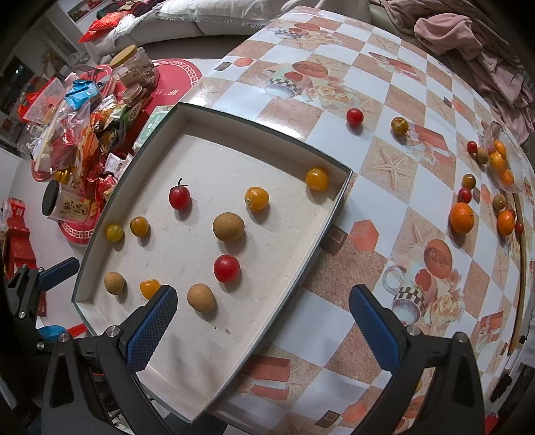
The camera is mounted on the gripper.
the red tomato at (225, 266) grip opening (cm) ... 2.3
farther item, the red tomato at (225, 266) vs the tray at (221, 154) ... tray
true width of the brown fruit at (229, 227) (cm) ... 2.7
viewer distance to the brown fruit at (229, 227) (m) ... 0.171
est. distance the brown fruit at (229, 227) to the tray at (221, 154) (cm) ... 9.1
